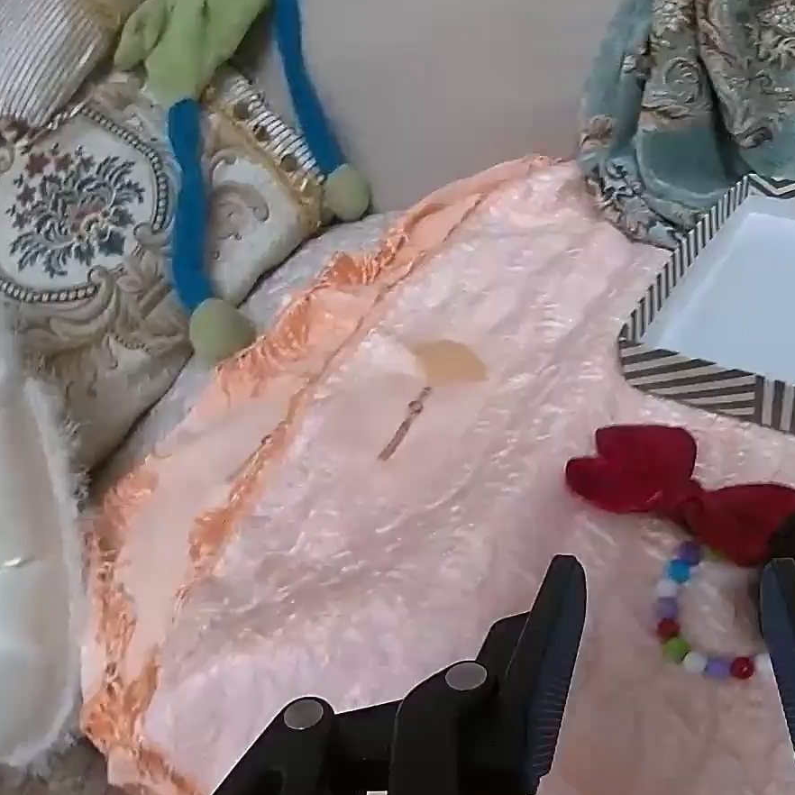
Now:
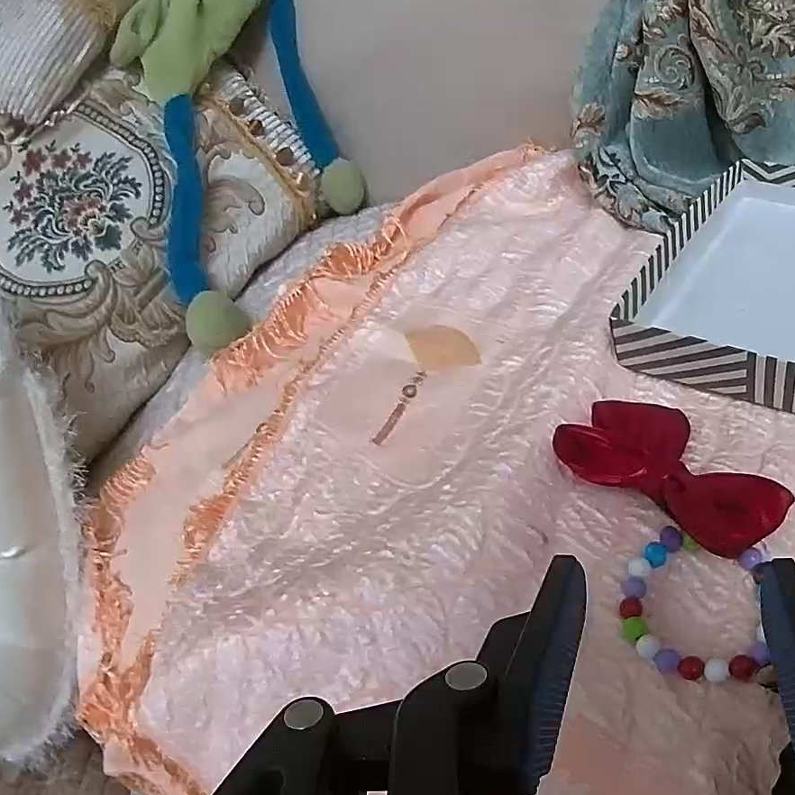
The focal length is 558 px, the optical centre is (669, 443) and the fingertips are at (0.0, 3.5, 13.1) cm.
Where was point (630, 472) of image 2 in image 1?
[641, 497]
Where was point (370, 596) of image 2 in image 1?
[380, 617]
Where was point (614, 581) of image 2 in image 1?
[623, 604]
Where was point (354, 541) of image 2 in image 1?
[362, 560]
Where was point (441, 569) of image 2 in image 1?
[451, 591]
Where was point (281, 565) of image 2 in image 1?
[288, 582]
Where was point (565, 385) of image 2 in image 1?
[573, 405]
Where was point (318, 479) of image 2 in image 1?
[324, 496]
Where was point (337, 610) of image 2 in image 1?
[347, 631]
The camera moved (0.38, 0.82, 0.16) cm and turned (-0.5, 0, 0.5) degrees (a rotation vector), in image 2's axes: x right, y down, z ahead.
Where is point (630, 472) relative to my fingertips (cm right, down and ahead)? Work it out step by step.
Match in image 1: (641, 497)
Lens distortion: small
With the camera's turn undone = (641, 497) rotated by (0.5, 0, -0.5) degrees = (641, 492)
Shift in y = 492 - 472 = 20 px
Pixels from centre = 492 - 443 = 49 px
Depth = (focal length × move down - pixels from centre × move ahead) / shift = (558 × 0.82 - 49 × 0.16) / 20 = (457.56 - 7.84) / 20 = 449.72 / 20 = 22.5 cm
Right of the camera = (x - centre x) × depth / focal length = (630 - 669) × 22.5 / 558 = -1.6 cm
Down from the camera = (y - centre y) × depth / focal length = (472 - 443) × 22.5 / 558 = 1.2 cm
Offset = (right, down, depth) - fingertips = (-1.6, 1.2, 22.5) - (0.0, 3.5, 13.1) = (-1.6, -2.3, 9.4) cm
Between the fingers? no
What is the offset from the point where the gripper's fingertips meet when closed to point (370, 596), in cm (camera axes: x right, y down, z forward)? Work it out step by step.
Match in image 1: (380, 617)
Lens distortion: too large to triangulate
Estimated depth ≈ 19.8 cm
Right of the camera ≈ -12.2 cm
Down from the camera ≈ 6.2 cm
Offset = (right, down, depth) - fingertips = (-12.2, 6.2, 19.8) - (0.0, 3.5, 13.1) = (-12.2, 2.7, 6.7) cm
Between the fingers? no
